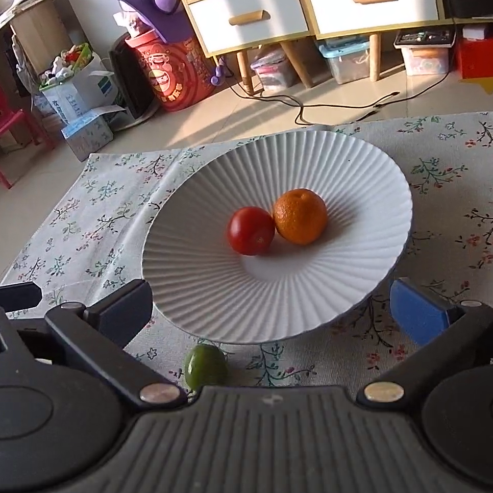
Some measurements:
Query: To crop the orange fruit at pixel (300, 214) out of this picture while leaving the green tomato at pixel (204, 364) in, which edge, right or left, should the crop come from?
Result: Right.
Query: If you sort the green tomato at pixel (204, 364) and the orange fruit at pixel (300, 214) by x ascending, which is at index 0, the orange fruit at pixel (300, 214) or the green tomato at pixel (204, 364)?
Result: The green tomato.
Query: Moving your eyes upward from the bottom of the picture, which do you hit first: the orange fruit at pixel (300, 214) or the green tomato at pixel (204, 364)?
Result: The green tomato.
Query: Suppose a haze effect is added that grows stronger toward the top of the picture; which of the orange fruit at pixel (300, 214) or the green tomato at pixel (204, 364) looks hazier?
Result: The orange fruit.
